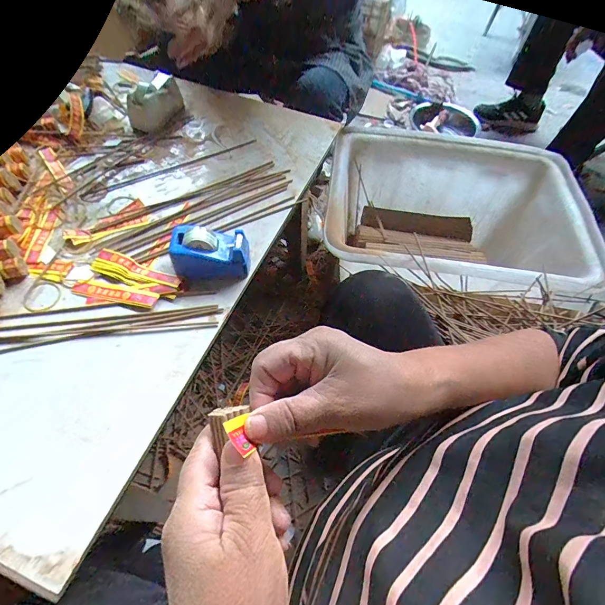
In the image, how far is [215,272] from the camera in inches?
17.82

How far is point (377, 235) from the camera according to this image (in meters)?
0.931

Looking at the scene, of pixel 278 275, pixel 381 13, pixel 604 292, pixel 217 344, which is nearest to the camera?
pixel 604 292

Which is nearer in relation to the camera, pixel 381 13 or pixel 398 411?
pixel 398 411

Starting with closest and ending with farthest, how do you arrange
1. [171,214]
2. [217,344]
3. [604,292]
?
[171,214] < [604,292] < [217,344]

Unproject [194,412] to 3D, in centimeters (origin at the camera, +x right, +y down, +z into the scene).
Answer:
(-24.9, 25.3, 78.9)

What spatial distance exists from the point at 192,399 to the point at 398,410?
2.276ft

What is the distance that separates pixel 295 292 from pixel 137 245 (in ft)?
1.692

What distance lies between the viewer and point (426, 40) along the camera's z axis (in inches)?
75.64

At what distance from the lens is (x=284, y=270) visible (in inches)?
39.07

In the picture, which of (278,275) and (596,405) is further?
(278,275)

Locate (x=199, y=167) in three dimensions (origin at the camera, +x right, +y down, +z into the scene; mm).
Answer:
(-181, -237, 599)

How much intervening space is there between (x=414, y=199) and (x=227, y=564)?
3.416 ft

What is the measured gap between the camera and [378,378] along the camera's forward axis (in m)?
0.200

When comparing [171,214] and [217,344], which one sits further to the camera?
[217,344]

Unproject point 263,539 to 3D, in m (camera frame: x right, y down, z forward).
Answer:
(-0.018, 0.108, 0.155)

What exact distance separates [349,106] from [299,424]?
849 millimetres

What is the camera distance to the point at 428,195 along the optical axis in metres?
0.986

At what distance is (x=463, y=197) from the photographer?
957 mm

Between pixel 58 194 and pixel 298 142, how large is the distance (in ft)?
1.375

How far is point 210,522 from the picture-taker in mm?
161

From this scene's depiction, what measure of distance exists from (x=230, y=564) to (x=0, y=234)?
1.688 ft

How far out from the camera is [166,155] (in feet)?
1.998
